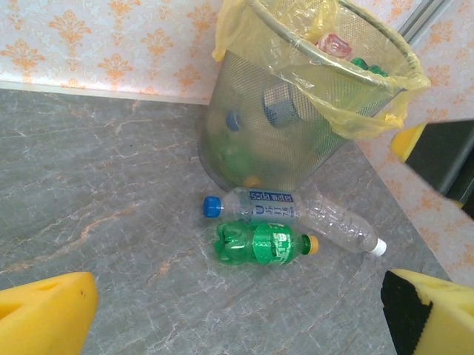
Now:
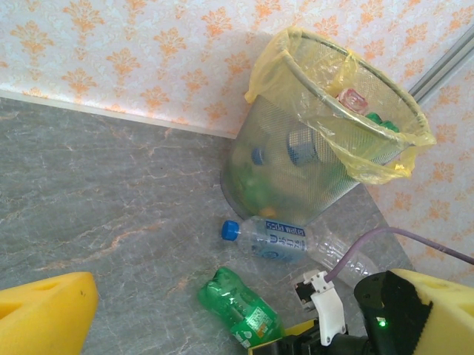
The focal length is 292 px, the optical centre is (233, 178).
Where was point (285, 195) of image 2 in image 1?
[267, 161]
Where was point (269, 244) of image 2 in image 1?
[256, 216]
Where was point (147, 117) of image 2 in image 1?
[111, 90]
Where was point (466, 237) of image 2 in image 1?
hidden
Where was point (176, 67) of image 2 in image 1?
[133, 29]
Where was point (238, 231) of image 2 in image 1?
[221, 207]
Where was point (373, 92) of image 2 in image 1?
[357, 35]
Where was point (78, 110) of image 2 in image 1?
[29, 90]
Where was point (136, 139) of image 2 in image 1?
[100, 116]
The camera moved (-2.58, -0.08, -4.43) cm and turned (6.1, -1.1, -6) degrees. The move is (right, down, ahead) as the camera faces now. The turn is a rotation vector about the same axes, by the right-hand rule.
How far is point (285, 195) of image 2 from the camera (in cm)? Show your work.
In image 1: (267, 161)
Lens distortion: small
With the camera's turn undone = (267, 161) rotated by (-6.1, 1.1, 6) degrees = (273, 196)
Parallax in x = 273 - 285 = -12 px
Pixels from centre = 273 - 233 = 40 px
Depth = (focal length · move right - pixels from centre · move ahead) / parallax = (292 · (-2.58) - 40 · (-4.43)) / (-12) = (-753.36 - (-177.2)) / (-12) = -576.16 / (-12) = 48.0 cm
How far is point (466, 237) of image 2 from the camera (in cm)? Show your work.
In image 1: hidden, so can't triangulate
Depth ≈ 64.2 cm
